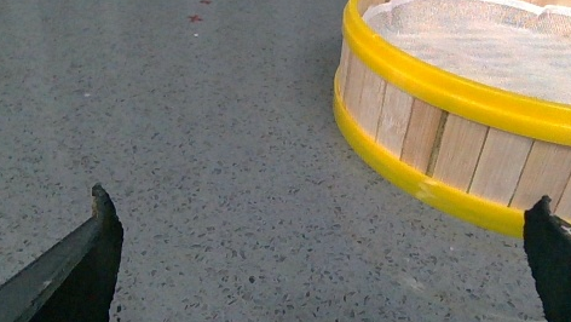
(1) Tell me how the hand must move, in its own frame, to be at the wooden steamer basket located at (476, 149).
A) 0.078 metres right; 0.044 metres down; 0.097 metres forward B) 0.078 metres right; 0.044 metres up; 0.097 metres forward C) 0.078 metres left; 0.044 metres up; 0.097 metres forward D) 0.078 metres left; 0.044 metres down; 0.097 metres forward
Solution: A
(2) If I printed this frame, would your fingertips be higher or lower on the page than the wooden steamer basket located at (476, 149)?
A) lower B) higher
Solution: A
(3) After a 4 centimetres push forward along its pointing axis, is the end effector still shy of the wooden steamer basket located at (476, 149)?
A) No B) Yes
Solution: B
